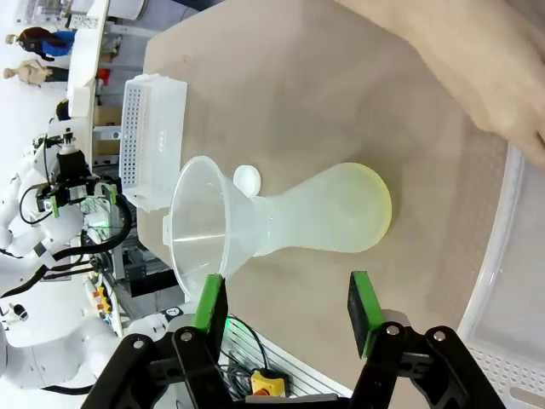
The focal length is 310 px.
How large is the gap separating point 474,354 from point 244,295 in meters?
0.385

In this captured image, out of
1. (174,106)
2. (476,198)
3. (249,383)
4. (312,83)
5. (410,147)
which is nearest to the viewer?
(476,198)

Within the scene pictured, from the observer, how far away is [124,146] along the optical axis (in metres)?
0.713

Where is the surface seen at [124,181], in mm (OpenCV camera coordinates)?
(-393, -71, 736)

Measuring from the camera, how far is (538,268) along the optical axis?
8.52 inches

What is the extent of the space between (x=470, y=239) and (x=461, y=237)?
1.1 cm

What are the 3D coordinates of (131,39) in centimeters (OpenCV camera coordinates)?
(-184.0, -216.9, 322.0)

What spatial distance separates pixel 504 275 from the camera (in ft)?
0.799

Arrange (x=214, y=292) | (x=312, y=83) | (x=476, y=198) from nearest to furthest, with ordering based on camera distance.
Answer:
1. (x=214, y=292)
2. (x=476, y=198)
3. (x=312, y=83)

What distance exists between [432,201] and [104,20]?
1645 mm

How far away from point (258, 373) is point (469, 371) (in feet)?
2.341

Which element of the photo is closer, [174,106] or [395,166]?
[395,166]

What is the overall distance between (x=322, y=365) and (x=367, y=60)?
42.5cm

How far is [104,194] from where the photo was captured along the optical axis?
0.447 metres

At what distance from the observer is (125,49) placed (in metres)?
3.361

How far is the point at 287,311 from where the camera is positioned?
462mm

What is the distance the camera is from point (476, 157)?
0.257 m

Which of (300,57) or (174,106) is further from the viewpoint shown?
(174,106)

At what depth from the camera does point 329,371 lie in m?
0.412

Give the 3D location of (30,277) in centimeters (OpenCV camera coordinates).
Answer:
(-54.6, 15.2, 51.8)

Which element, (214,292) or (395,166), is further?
(395,166)

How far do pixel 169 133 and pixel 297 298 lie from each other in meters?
0.415

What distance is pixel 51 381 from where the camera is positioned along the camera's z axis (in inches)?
19.89
